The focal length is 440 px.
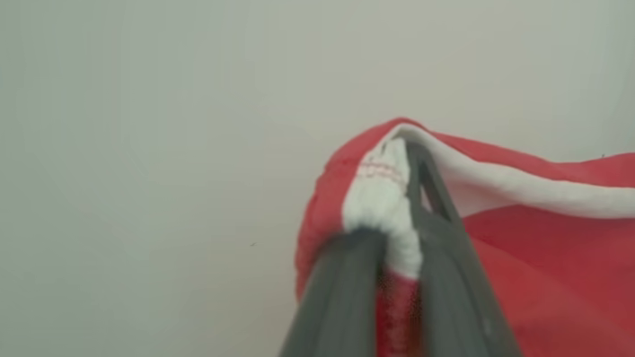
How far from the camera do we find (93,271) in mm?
253

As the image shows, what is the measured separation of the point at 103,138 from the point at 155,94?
1.32 inches

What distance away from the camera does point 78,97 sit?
0.228m

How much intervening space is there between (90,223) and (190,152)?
0.059 m

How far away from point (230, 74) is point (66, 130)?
0.282ft

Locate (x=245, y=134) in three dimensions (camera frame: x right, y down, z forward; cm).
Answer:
(-4.3, -2.7, 27.0)

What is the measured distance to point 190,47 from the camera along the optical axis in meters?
0.241

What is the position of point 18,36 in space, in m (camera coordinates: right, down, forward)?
(-0.139, -0.067, 0.214)

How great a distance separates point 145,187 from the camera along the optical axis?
0.239 meters

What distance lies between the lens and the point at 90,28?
0.727 feet

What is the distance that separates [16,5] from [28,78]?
0.034m

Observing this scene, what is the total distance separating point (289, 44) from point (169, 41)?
69 millimetres

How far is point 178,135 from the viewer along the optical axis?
24.4 cm

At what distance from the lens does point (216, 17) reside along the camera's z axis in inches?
9.54

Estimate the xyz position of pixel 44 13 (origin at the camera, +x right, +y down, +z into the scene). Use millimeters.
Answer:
(-129, -79, 215)

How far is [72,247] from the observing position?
236 millimetres

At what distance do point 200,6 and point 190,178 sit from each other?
0.095 metres

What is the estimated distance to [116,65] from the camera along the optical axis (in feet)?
0.755
